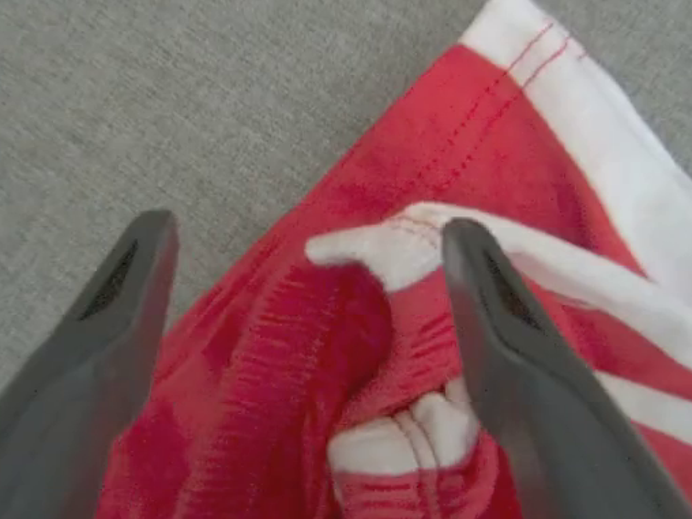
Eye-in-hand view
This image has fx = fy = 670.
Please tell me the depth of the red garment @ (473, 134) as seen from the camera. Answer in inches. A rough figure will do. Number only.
5

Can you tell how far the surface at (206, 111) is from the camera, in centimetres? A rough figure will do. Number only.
15

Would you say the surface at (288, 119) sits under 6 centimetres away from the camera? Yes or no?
No

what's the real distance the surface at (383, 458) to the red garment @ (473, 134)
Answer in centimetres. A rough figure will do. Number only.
6

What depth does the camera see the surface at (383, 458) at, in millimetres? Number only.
131

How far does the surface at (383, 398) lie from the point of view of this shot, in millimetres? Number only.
133

